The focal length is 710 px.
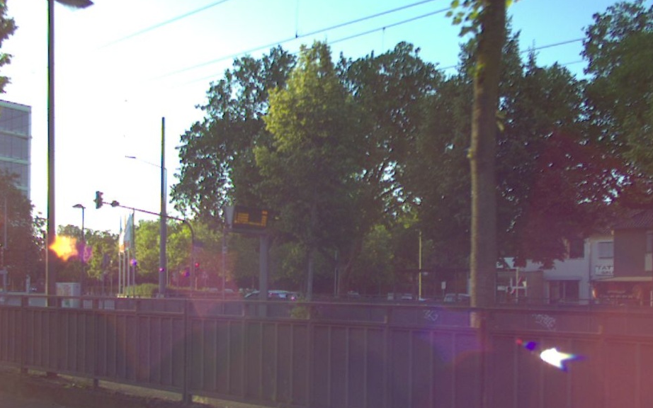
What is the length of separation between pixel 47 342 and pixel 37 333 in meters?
0.23

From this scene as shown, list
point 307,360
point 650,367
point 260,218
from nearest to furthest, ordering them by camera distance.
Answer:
point 650,367
point 307,360
point 260,218

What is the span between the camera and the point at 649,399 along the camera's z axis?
164 inches

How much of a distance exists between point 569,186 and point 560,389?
24.7 meters

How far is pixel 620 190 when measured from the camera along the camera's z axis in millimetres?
41230

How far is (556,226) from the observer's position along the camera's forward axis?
29011mm

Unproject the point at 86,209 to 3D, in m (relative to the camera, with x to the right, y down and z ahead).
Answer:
(-9.62, 0.17, 27.52)

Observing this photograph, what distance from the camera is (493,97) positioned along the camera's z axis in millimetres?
5352

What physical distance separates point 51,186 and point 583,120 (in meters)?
30.5

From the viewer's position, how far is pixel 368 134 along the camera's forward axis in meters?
20.6

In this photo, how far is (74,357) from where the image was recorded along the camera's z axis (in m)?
7.31

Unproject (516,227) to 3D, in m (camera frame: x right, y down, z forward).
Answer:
(7.64, 1.01, 30.15)

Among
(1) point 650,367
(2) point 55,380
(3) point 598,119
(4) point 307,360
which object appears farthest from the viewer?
(3) point 598,119

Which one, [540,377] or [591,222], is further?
[591,222]

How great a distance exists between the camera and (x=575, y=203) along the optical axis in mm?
28196

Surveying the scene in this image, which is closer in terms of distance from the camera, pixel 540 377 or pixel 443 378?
pixel 540 377

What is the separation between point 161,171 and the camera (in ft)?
140

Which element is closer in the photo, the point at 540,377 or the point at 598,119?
the point at 540,377

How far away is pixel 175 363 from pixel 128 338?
0.73 m

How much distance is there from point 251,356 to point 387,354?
1336 mm

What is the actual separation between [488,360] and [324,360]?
1302mm

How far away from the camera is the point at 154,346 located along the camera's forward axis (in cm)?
659

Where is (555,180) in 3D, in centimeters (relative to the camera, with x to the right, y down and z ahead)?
(881, -82, 2915)
